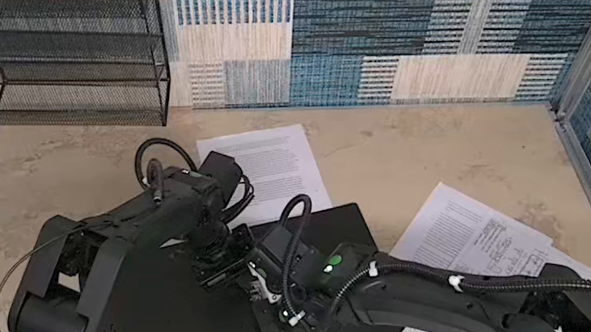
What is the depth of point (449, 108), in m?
1.248
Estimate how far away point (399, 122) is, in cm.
121.9
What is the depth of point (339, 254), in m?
0.680
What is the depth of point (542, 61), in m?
1.196
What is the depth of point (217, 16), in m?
1.108
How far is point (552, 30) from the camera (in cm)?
114.4
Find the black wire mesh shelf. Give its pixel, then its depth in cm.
(40, 34), 112.6 cm
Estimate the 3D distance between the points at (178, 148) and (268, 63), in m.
0.308
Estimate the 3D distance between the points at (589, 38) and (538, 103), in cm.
18.1
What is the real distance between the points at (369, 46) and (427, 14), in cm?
11.7
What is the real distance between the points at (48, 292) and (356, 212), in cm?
62.1
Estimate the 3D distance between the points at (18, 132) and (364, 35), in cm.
70.8
